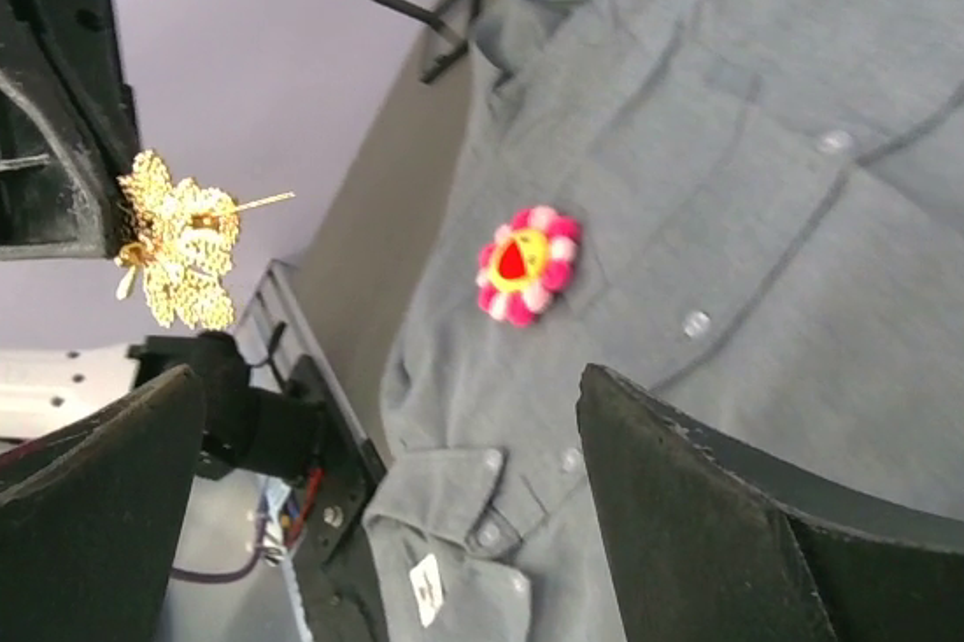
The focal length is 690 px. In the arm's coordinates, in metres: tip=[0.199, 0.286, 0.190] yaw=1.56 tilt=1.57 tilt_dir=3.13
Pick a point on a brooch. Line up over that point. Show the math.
Brooch: pixel (177, 258)
Where the gripper would land: (802, 540)
Error right in the picture ≈ -0.009 m
Error up in the picture ≈ 0.015 m
Picture right, in the arm's axes = (cos(yaw), sin(yaw)) = (cos(1.56), sin(1.56)) = (0.011, 1.000)
Picture up, in the arm's axes = (-sin(yaw), cos(yaw)) = (-1.000, 0.011)
Move = error right × picture right + error up × picture up = -0.009 × (0.011, 1.000) + 0.015 × (-1.000, 0.011) = (-0.015, -0.009) m
Goal = tip + move = (0.199, 0.286) + (-0.015, -0.009) = (0.184, 0.277) m
Length of the move = √((-0.015)² + (-0.009)²) = 0.017 m
Lined up to begin with (within 0.02 m)? 0.017 < 0.02, so yes
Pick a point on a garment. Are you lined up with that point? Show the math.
Garment: pixel (759, 121)
Where the gripper would land: (802, 540)
Error right in the picture ≈ 0.049 m, after correcting for the viewing angle (in raw pixels, the point is left of the landing spot)
Error up in the picture ≈ 0.168 m
Picture right, in the arm's axes = (cos(yaw), sin(yaw)) = (cos(1.56), sin(1.56)) = (0.011, 1.000)
Picture up, in the arm's axes = (-sin(yaw), cos(yaw)) = (-1.000, 0.011)
Move = error right × picture right + error up × picture up = 0.049 × (0.011, 1.000) + 0.168 × (-1.000, 0.011) = (-0.167, 0.051) m
Goal = tip + move = (0.199, 0.286) + (-0.167, 0.051) = (0.032, 0.337) m
Length of the move = √((-0.167)² + 0.051²) = 0.175 m
Lined up (within 0.02 m)? 0.175 ≥ 0.02, so no
